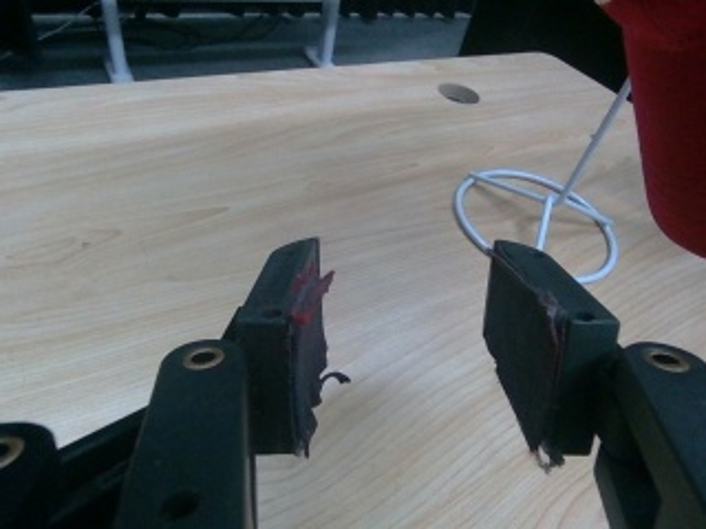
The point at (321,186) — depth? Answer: 37.6 cm
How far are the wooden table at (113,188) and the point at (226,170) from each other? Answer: 8.0 cm
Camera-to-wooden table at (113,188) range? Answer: 33.3 cm
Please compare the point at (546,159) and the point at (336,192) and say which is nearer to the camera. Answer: The point at (336,192)
